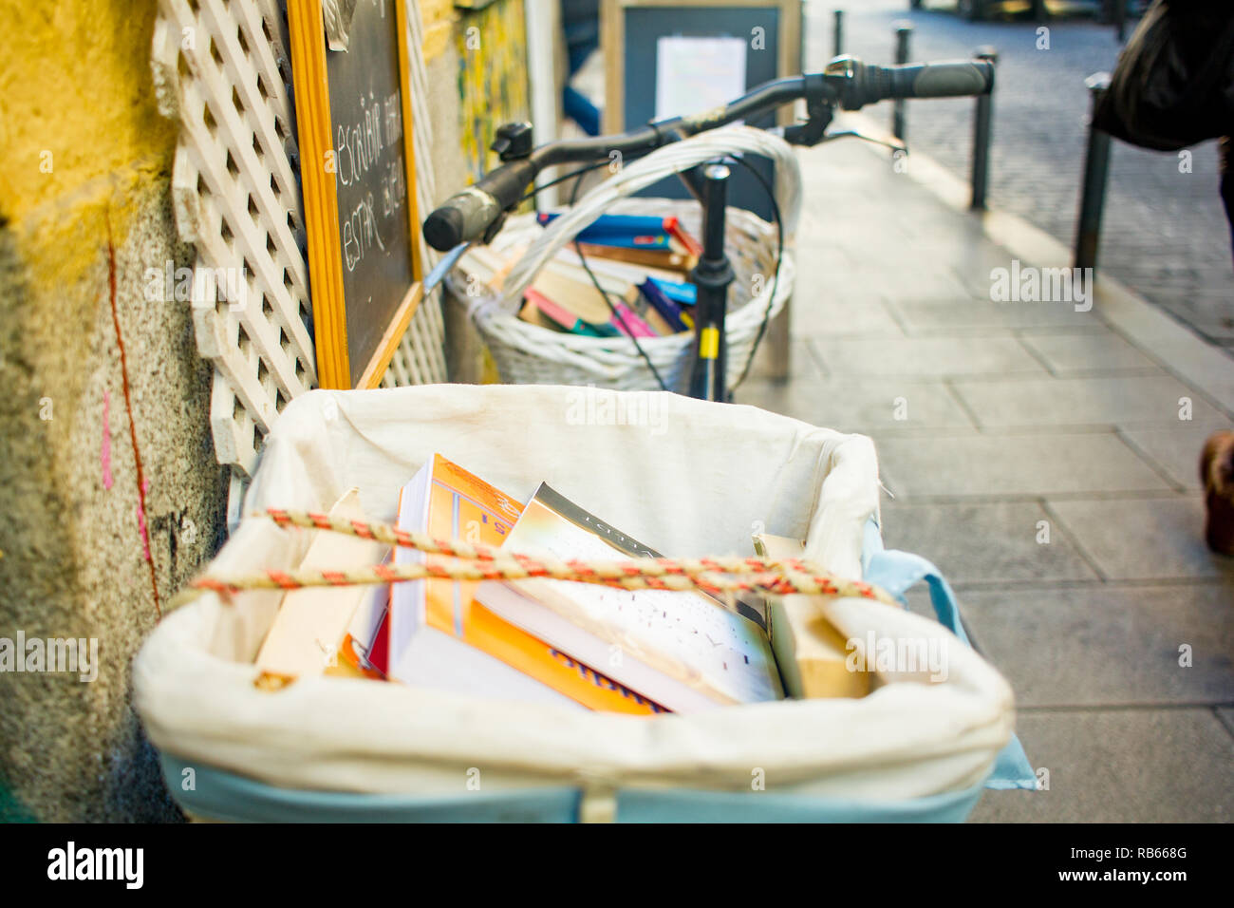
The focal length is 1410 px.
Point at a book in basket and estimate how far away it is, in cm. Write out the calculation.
Position in the image: (632, 620)
Endpoints: (504, 543), (780, 697)
Apparent size = sqrt((780 - 504)^2 + (697 - 543)^2) = 316 px
Actual size ≈ 17.8 cm
Depth = focal length * actual size / apparent size = 1410 * 17.8 / 316 = 79.4 cm
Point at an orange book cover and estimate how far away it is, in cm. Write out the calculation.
Position in the image: (486, 628)
Endpoints: (435, 455), (597, 709)
Apparent size = sqrt((597 - 435)^2 + (709 - 455)^2) = 301 px
Actual size ≈ 16.3 cm
Depth = focal length * actual size / apparent size = 1410 * 16.3 / 301 = 76.4 cm
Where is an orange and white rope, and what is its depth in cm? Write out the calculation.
Position in the image: (541, 567)
Endpoints: (200, 577), (891, 596)
Apparent size = sqrt((891 - 200)^2 + (596 - 577)^2) = 691 px
Actual size ≈ 35.4 cm
Depth = focal length * actual size / apparent size = 1410 * 35.4 / 691 = 72.2 cm
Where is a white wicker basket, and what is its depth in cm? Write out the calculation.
Position in the image: (620, 352)
Endpoints: (489, 348), (794, 209)
Apparent size = sqrt((794 - 489)^2 + (348 - 209)^2) = 335 px
Actual size ≈ 30.2 cm
Depth = focal length * actual size / apparent size = 1410 * 30.2 / 335 = 127.1 cm
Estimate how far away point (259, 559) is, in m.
0.756
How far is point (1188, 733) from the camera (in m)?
1.488
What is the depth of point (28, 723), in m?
0.790
